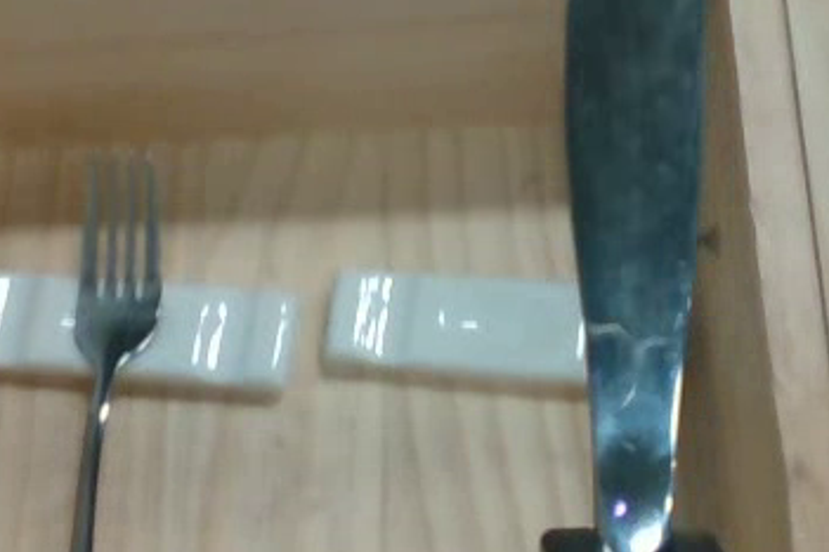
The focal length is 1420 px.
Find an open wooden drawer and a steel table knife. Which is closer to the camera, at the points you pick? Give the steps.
Open wooden drawer: pixel (794, 263), depth: about 37.8 cm
Steel table knife: pixel (636, 142), depth: about 17.5 cm
Comparison: 17.5 < 37.8
Closer: steel table knife
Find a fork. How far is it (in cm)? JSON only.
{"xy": [93, 496], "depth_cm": 46.3}
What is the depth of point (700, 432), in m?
0.456
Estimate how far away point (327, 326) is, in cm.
47.7
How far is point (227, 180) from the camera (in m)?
0.509
